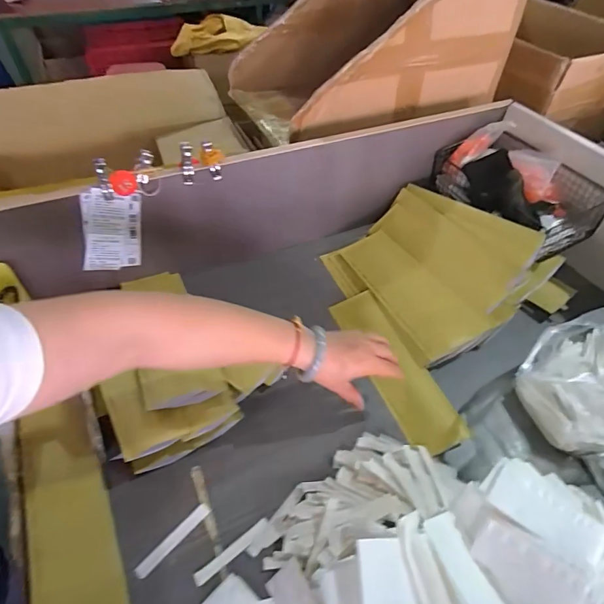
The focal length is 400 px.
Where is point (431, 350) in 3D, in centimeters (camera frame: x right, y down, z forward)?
(19.6, 7.3, 60.7)

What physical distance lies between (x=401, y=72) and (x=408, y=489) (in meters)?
0.694

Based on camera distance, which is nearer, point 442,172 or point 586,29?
point 442,172

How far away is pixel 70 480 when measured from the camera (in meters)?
0.487

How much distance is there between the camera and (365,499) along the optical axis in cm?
47.3

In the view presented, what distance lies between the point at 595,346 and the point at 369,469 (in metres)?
0.415

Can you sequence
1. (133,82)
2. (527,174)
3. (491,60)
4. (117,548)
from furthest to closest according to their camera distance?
(133,82)
(491,60)
(527,174)
(117,548)

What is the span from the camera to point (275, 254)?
762 millimetres

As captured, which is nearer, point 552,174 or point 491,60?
point 552,174

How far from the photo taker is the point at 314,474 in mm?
511

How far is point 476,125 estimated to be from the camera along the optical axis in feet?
2.494

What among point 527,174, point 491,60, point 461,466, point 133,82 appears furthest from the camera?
point 133,82

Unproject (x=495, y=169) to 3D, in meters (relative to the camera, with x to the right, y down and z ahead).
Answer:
(0.350, -0.240, 0.727)

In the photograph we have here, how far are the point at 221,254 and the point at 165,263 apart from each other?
9.9 centimetres

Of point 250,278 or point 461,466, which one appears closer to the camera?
point 461,466

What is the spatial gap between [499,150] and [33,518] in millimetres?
899

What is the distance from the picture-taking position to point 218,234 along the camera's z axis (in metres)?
0.701

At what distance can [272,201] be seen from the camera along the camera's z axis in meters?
0.698

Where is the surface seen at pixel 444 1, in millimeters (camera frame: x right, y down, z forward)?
(240, -504, 673)

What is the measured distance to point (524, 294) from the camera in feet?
2.148

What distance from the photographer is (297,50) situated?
98.4 centimetres

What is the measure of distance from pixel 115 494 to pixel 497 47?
3.259 ft

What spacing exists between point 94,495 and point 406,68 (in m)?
0.827
